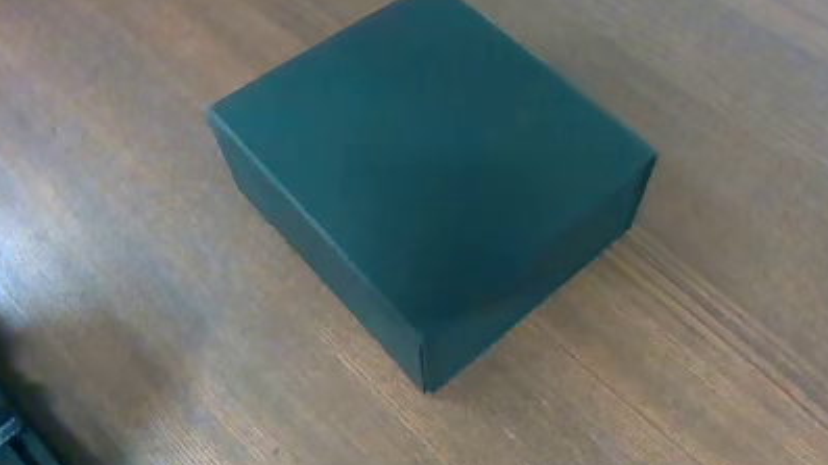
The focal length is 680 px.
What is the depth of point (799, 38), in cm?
56.0
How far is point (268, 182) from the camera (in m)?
0.392
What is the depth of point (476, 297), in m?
0.356
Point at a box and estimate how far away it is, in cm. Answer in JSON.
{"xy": [436, 169], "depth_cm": 38.9}
